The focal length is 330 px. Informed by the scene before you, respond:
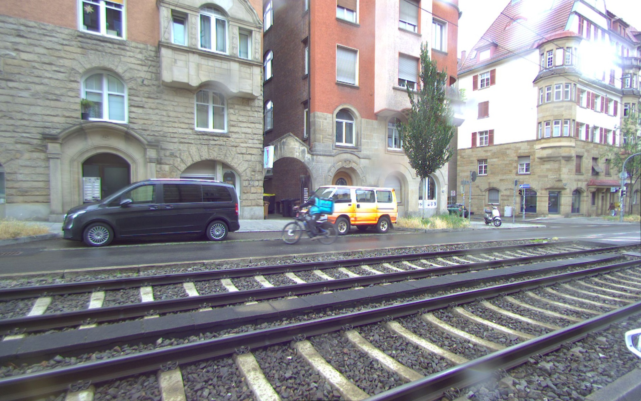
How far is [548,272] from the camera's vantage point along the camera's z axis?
7449 mm

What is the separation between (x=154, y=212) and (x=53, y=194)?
5471mm

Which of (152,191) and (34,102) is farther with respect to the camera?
(34,102)

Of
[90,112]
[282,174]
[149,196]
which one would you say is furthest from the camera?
[282,174]

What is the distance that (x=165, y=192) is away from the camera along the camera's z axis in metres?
9.85

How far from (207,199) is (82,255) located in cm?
375

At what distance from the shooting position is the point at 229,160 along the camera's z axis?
610 inches

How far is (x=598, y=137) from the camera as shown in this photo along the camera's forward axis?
36.0 meters

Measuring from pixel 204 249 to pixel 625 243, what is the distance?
15.3 m

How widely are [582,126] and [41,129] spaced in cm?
4346

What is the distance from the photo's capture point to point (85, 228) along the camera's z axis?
8.93 meters

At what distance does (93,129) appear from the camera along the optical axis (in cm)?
1276

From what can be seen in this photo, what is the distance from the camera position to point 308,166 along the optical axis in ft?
58.0

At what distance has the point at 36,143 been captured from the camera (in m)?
11.9

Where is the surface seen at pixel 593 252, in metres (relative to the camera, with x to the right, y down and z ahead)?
(7.77, 1.38, 9.44)

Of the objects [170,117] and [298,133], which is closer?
[170,117]

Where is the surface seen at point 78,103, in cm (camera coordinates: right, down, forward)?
(-943, -368, 1266)

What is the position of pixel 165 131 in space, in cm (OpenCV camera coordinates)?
(-671, -291, 1401)

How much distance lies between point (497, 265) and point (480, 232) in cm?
794

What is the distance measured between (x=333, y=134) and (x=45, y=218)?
43.3ft

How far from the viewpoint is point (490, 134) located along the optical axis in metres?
37.4

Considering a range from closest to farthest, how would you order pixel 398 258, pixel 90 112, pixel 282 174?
1. pixel 398 258
2. pixel 90 112
3. pixel 282 174

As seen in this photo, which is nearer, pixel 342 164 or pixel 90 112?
pixel 90 112
